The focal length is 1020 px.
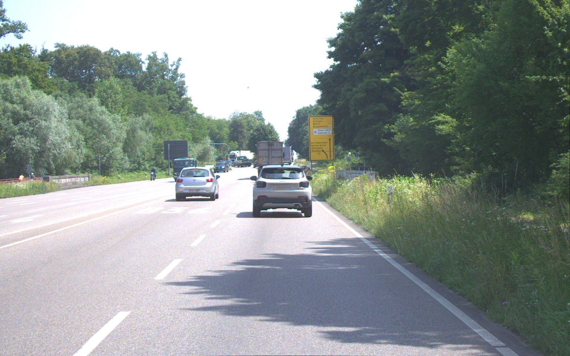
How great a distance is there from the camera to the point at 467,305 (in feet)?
37.2

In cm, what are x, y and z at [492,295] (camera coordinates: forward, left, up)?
(1037, -213, -122)

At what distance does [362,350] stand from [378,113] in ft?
227

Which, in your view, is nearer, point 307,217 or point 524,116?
point 307,217

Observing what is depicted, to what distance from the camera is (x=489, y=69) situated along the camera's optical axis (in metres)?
38.4

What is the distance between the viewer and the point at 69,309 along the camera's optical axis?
36.4 ft

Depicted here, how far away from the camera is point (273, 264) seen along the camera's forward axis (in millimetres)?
16167

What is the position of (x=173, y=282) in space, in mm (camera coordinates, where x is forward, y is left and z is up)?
(13599, 1461, -1443)

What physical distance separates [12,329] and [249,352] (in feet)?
8.69

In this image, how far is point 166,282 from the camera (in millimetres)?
13592

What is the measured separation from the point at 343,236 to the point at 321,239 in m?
0.79

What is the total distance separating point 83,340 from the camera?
9067 mm

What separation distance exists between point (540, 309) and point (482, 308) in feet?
4.81

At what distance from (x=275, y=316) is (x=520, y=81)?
124 ft

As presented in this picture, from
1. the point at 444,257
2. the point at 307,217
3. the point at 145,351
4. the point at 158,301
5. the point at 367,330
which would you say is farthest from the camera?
the point at 307,217

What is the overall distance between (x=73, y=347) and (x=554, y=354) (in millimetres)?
3988

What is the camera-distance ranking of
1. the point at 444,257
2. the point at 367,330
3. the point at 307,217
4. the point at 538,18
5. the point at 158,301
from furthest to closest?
the point at 538,18, the point at 307,217, the point at 444,257, the point at 158,301, the point at 367,330

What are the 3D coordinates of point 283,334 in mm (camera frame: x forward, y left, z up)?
(9345, -8, -1463)

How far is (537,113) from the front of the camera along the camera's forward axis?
39.3 m

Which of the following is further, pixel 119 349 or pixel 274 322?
pixel 274 322

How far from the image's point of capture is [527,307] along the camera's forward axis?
9.42 m

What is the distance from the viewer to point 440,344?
29.2 ft
